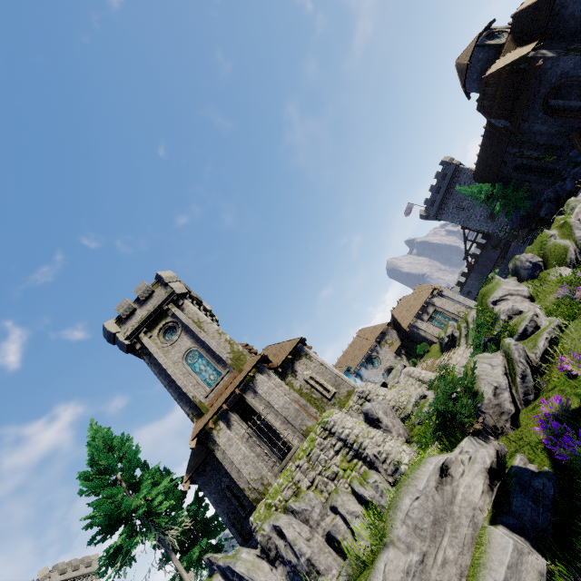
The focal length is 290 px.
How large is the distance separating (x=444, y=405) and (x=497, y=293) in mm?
11383

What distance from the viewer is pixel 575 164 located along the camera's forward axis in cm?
2420

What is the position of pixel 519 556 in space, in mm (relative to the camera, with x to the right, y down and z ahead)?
(3662, 4256, 4641)

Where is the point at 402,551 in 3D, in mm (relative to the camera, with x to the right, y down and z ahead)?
(2056, 4787, 5328)

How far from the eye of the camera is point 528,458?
22.4 feet

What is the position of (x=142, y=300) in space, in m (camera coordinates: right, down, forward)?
(-13.33, 0.94, 26.25)

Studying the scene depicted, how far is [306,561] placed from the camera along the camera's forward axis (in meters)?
11.4

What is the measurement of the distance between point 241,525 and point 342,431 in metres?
9.59

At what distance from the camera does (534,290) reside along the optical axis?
17359 millimetres

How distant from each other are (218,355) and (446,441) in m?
17.1

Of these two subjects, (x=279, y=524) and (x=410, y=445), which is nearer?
(x=279, y=524)

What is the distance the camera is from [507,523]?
211 inches

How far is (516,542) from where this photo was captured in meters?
4.82

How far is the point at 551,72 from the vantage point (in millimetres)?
24172

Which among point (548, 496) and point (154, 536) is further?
point (154, 536)

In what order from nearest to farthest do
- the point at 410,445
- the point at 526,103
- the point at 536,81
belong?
the point at 410,445 < the point at 536,81 < the point at 526,103

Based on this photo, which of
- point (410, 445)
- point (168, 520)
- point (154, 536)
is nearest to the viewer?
point (410, 445)

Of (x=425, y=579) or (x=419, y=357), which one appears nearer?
(x=425, y=579)

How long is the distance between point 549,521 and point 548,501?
323mm

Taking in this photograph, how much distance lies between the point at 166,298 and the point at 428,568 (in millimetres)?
24992

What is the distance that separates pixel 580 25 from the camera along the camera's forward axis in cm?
2330

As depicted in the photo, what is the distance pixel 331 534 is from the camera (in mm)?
12461

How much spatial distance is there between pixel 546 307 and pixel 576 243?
642cm
